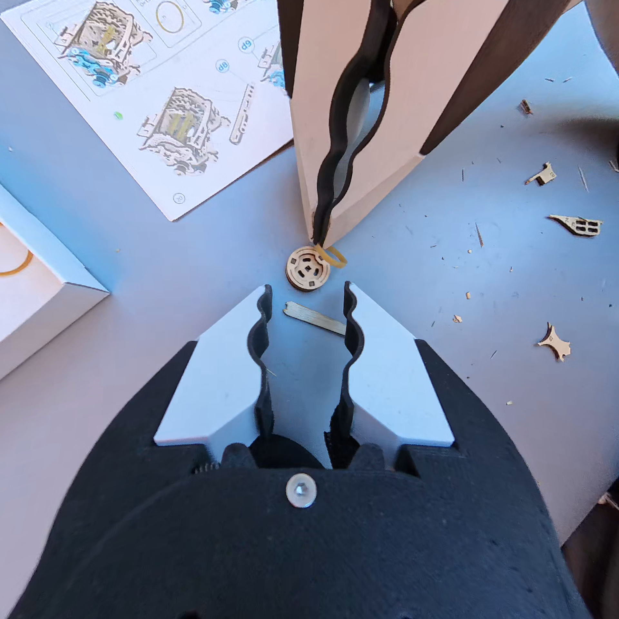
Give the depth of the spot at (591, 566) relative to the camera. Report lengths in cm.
17.3 centimetres
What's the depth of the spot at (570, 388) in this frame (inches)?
7.4 inches
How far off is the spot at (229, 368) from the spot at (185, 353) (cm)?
1.8 centimetres
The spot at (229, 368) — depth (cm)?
8.2 centimetres
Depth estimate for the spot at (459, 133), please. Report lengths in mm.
191 millimetres
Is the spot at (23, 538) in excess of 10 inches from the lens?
no
